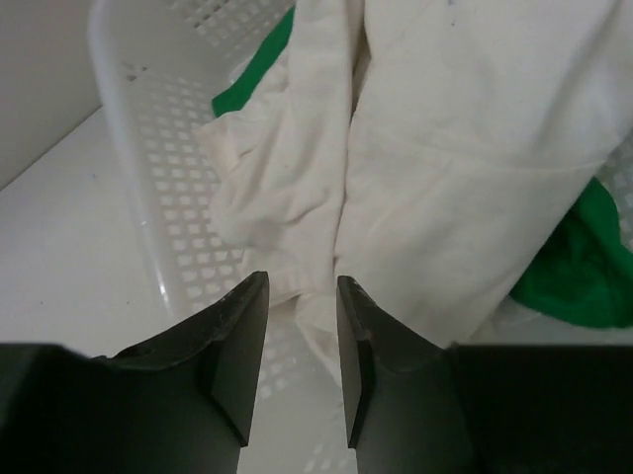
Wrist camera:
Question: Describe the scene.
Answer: A white plastic basket with small holes in its sides holds crumpled off-white fabric and some green fabric. Two dark gripper fingers reach in from the bottom of the view. The basket rests on a pale surface.

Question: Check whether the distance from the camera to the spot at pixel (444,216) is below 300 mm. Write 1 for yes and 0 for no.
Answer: 1

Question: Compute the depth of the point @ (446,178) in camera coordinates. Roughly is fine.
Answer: Roughly 182 mm

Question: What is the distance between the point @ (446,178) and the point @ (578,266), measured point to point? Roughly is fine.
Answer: Roughly 82 mm

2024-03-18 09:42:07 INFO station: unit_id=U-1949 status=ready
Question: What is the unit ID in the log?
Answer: The unit ID in the log is U-1949.

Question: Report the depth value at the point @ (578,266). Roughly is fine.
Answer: Roughly 192 mm

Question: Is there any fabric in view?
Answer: Yes, there is fabric in view.

